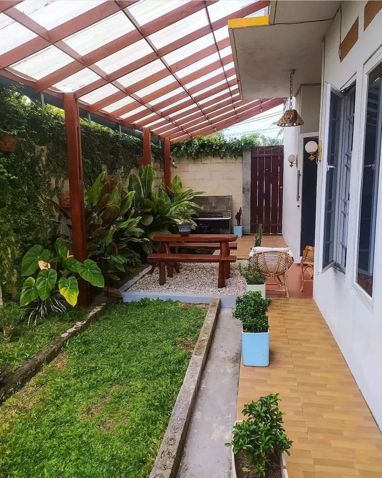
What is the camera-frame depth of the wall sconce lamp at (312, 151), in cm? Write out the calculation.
Edge pixels: (311, 140), (311, 160)
True size parallel to the image plane ≈ 31.9 cm
Size in pixels = 160 - 140 = 20 px
Focal length ≈ 330 px
Distance from the camera = focal length · true size / size in pixels = 330 · 31.9 / 20 = 526.4 cm
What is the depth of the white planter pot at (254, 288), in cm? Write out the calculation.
Edge pixels: (245, 291), (265, 291)
True size parallel to the image plane ≈ 24.4 cm
Size in pixels = 265 - 245 = 20 px
Distance from the camera = focal length · true size / size in pixels = 330 · 24.4 / 20 = 402.6 cm
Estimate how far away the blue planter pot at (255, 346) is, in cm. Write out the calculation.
Edge pixels: (255, 332), (255, 367)
True size parallel to the image plane ≈ 28.7 cm
Size in pixels = 367 - 332 = 35 px
Distance from the camera = focal length · true size / size in pixels = 330 · 28.7 / 35 = 270.6 cm
